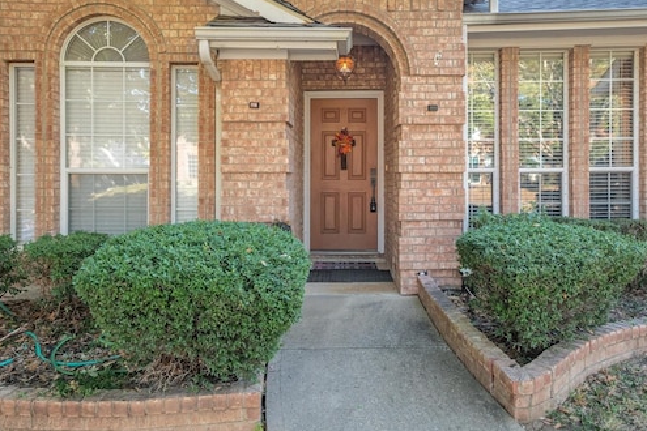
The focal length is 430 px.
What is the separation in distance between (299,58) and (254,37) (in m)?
0.59

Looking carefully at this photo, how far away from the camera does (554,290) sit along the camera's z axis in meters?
2.99

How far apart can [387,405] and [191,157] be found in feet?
11.9

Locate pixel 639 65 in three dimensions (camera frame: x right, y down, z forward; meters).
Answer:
(4.25, -2.01, 5.48)

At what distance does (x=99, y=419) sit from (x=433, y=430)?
77.9 inches

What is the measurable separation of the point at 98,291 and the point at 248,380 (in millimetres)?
1059

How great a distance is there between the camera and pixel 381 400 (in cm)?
297

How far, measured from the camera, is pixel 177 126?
17.0 ft

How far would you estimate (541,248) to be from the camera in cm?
313

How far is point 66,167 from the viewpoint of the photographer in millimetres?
5169

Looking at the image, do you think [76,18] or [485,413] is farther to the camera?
[76,18]

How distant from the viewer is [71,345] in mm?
3648

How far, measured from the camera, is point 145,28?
194 inches

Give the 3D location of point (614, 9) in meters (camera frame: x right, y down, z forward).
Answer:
(3.48, -2.46, 4.85)

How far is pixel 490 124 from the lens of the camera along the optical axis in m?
5.70

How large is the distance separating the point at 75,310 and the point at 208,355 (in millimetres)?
2093

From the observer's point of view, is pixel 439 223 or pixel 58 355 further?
pixel 439 223

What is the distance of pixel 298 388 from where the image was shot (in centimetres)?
314

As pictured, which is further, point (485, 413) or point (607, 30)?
point (607, 30)

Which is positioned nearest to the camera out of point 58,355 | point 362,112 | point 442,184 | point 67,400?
point 67,400

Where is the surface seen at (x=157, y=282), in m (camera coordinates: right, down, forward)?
(-0.95, 0.38, 2.57)

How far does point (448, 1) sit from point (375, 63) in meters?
1.59

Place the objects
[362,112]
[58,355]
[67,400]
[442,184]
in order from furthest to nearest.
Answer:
1. [362,112]
2. [442,184]
3. [58,355]
4. [67,400]
